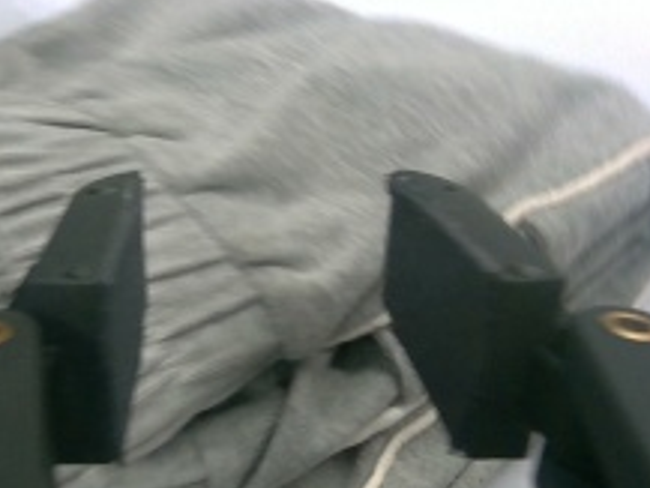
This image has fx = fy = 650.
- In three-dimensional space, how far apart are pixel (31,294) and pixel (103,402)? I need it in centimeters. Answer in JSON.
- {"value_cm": 1.5}
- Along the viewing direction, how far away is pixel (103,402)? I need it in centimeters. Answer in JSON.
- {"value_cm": 7.1}
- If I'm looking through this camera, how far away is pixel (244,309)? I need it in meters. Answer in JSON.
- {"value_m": 0.123}
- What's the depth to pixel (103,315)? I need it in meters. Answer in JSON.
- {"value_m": 0.071}
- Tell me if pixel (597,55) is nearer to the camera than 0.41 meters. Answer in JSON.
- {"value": true}
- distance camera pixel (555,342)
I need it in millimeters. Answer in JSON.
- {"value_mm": 77}
